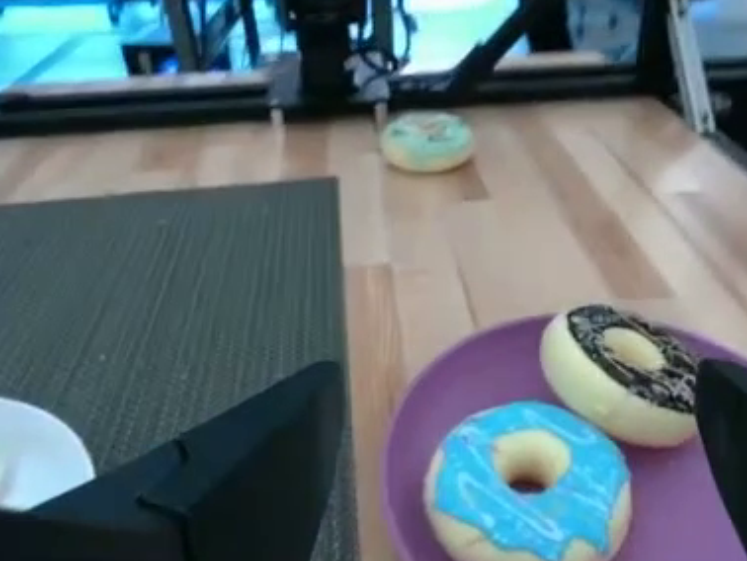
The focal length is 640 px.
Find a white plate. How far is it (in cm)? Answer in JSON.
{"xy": [42, 451], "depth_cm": 27.9}
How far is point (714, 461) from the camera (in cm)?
9.9
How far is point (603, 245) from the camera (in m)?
0.46
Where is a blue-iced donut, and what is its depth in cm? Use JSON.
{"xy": [526, 488], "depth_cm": 26.8}
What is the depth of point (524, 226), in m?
0.48
